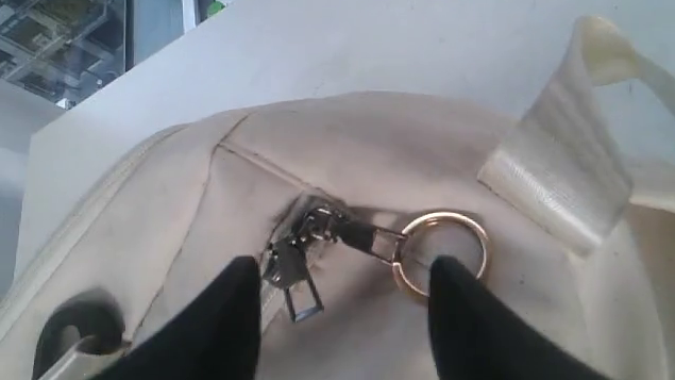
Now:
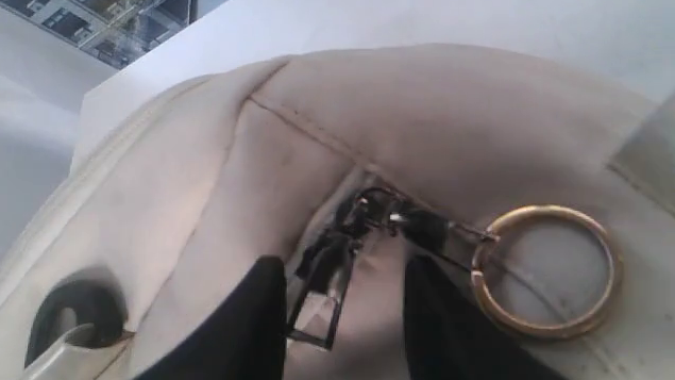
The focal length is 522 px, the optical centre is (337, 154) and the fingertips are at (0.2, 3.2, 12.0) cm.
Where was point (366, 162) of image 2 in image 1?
[312, 189]
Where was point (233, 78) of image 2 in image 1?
[202, 129]
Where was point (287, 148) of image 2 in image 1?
[251, 182]
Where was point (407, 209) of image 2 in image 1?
[343, 222]
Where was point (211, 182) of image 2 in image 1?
[192, 211]
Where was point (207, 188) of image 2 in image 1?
[189, 217]
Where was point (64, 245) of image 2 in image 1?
[63, 275]
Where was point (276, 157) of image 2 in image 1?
[243, 188]
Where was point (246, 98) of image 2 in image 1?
[216, 145]
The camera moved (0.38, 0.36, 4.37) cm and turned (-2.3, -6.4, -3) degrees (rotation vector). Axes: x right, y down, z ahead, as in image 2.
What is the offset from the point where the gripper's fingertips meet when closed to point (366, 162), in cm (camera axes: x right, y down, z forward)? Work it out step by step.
Match in image 1: (312, 189)
Lens distortion: small
Corrected for the turn = (312, 189) rotated by (2.3, 6.4, 3) degrees = (369, 168)
Shift in y = 168 - 162 = 6 px, too small to triangulate
Depth by eye ~ 12.1 cm
Right of the camera = (x - centre x) * depth / focal length = (366 - 337) * 12.1 / 522 = 0.7 cm
Down from the camera = (y - centre y) * depth / focal length = (162 - 154) * 12.1 / 522 = 0.2 cm
From the fingertips = (right, down, depth) - fingertips = (0.7, 0.2, 12.1) - (0.2, 3.2, 12.0) = (0.5, -3.0, 0.1) cm
Would closing now pinch that exact spot? no
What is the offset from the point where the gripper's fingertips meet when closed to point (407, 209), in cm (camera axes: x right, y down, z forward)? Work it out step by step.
Match in image 1: (343, 222)
Lens distortion: small
Corrected for the turn = (343, 222) rotated by (2.3, 6.4, 3) degrees = (398, 203)
Shift in x = 398 - 407 = -9 px, too small to triangulate
Depth by eye ~ 11.9 cm
Right of the camera = (x - centre x) * depth / focal length = (407 - 337) * 11.9 / 522 = 1.6 cm
Down from the camera = (y - centre y) * depth / focal length = (209 - 154) * 11.9 / 522 = 1.3 cm
From the fingertips = (right, down, depth) - fingertips = (1.6, 1.3, 11.9) - (0.2, 3.2, 12.0) = (1.4, -1.9, -0.1) cm
Would closing now pinch that exact spot? no
